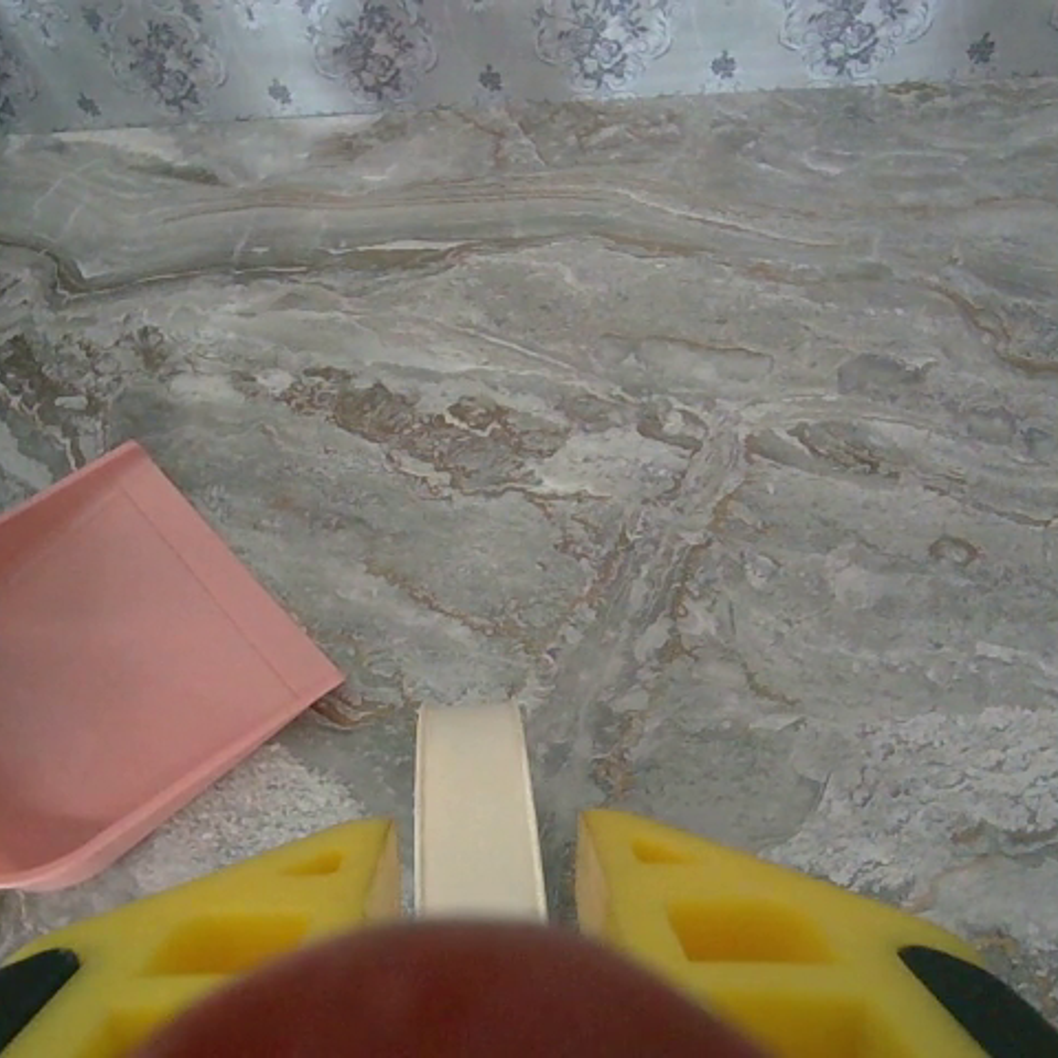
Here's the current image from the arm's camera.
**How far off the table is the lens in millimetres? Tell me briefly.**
The lens's height over the table is 262 millimetres.

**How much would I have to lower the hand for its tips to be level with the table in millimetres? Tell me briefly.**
The fingertips are 165 millimetres off the table.

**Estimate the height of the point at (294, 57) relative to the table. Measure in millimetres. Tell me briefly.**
The point at (294, 57) is 32 millimetres above the table.

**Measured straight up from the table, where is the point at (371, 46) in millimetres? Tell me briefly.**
The point at (371, 46) is 34 millimetres above the table.

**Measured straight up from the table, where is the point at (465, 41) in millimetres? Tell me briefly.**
The point at (465, 41) is 34 millimetres above the table.

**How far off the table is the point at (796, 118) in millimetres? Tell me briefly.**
Relative to the table, the height of the point at (796, 118) is 0 millimetres.

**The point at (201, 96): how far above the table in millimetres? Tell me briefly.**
The point at (201, 96) is 15 millimetres above the table.

